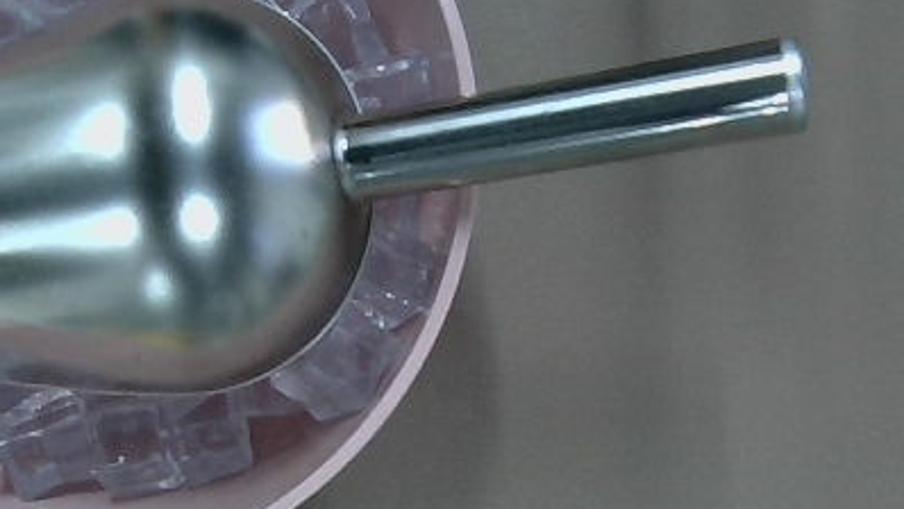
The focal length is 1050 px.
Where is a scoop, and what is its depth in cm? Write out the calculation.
Position in the image: (116, 201)
Opposite edges: (278, 14), (278, 364)
Size in pixels = 364 − 14 = 350 px
Actual size ≈ 7.8 cm
Distance from the camera = focal length × actual size ÷ size in pixels = 1050 × 7.8 ÷ 350 = 23.4 cm
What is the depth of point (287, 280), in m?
0.229
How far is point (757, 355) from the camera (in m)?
0.331
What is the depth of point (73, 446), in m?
0.285
